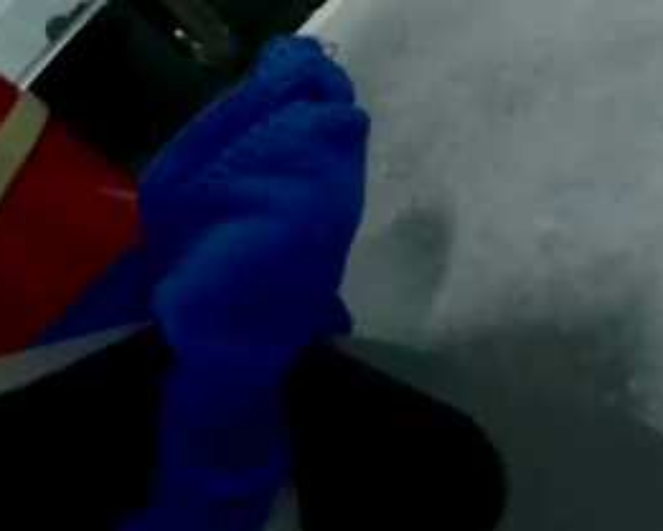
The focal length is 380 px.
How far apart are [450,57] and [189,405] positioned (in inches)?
9.80

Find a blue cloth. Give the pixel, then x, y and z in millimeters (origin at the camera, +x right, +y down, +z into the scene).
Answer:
[242, 245], at (-20, -4, 87)

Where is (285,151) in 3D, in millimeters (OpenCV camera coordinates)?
(-11, -27, 90)

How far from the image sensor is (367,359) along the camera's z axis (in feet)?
0.274

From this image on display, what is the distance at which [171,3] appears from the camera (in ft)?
0.694

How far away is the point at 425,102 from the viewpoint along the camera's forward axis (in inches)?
8.98

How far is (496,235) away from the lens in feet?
0.571

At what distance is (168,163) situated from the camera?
3.72 inches

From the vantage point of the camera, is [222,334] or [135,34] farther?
[135,34]

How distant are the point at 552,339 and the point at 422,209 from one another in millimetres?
86

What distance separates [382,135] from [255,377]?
183 millimetres

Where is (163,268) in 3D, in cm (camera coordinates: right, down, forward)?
(-4.2, 0.2, 9.4)

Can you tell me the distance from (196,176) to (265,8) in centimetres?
33.6

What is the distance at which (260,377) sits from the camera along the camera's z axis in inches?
3.79

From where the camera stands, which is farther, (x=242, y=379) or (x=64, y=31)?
(x=64, y=31)

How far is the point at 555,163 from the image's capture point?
0.171 metres

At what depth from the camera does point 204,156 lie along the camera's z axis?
0.303 ft

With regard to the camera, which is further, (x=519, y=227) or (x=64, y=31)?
(x=64, y=31)
